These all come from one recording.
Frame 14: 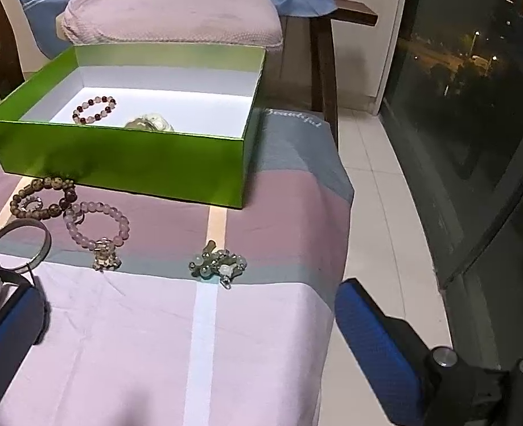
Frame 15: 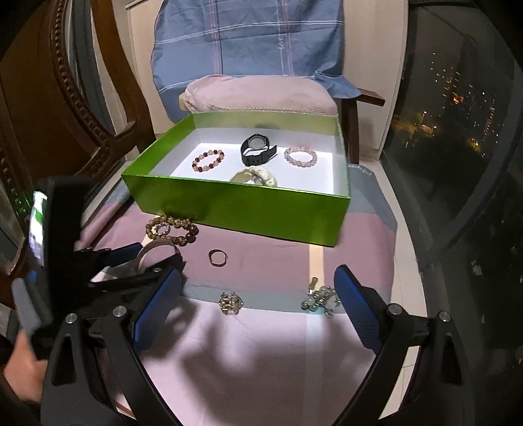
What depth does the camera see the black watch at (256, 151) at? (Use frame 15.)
roughly 33.9 cm

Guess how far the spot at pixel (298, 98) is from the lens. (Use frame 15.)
roughly 35.5 cm

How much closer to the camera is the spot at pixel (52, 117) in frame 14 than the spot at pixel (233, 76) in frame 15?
38.8 cm

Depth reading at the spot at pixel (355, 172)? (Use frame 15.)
roughly 29.5 cm

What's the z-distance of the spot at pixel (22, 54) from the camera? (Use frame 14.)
roughly 107.9 cm

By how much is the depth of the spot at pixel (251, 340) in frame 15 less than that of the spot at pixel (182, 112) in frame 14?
25.3 cm

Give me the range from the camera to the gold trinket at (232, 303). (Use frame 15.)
roughly 17.2 cm

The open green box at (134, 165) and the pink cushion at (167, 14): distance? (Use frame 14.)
roughly 33.4 cm

